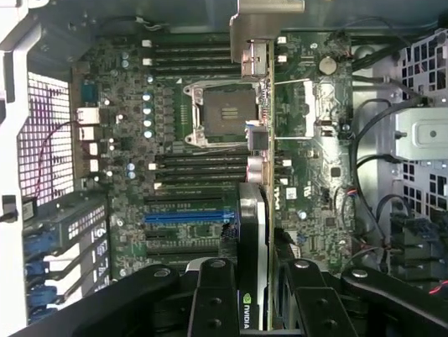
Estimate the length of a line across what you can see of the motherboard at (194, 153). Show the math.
Real size: about 29.9 cm
Opposite edges: (82, 156), (347, 149)
Apparent size = sqrt((347 - 82)^2 + (156 - 149)^2) = 265 px
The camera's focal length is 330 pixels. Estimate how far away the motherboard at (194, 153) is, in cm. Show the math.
Depth = focal length * real size / apparent size = 330 * 29.9 / 265 = 37.2 cm
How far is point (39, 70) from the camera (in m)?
0.279
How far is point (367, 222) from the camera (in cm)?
39.2
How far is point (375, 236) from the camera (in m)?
0.381
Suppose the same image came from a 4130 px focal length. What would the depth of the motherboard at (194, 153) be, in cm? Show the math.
Depth = focal length * real size / apparent size = 4130 * 29.9 / 265 = 466.0 cm
